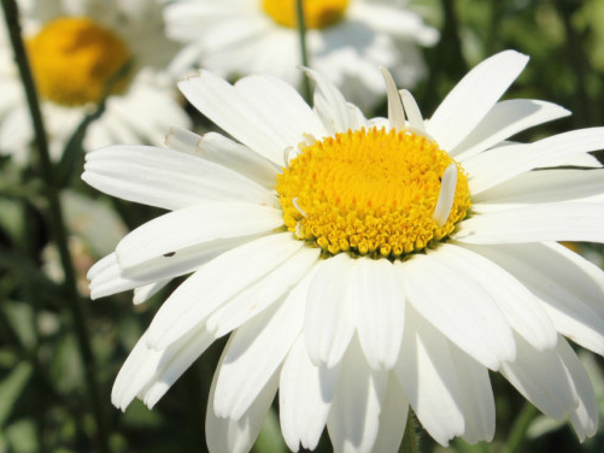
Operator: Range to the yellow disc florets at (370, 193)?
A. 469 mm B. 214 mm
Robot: B. 214 mm
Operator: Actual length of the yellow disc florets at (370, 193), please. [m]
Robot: 0.026 m
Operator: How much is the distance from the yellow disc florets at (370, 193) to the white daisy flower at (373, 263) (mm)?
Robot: 10 mm
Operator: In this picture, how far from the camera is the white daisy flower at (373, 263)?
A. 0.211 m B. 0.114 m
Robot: A. 0.211 m
